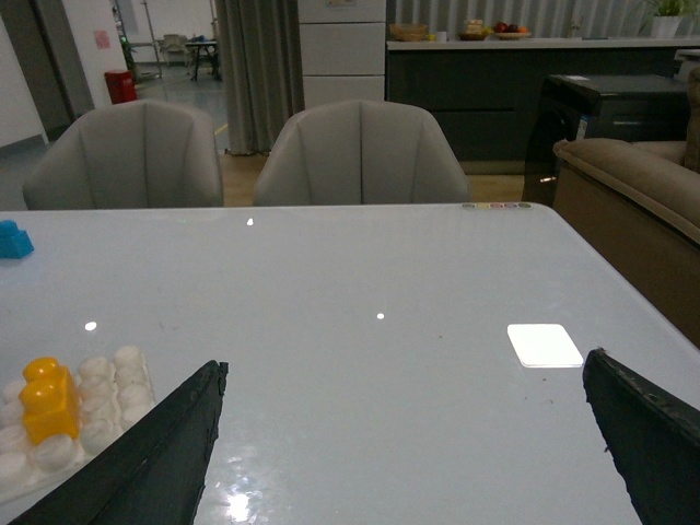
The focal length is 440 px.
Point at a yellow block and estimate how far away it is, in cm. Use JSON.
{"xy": [47, 397], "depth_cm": 35.9}
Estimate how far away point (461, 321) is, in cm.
55.6
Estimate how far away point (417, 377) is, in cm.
46.8
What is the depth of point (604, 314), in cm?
56.6
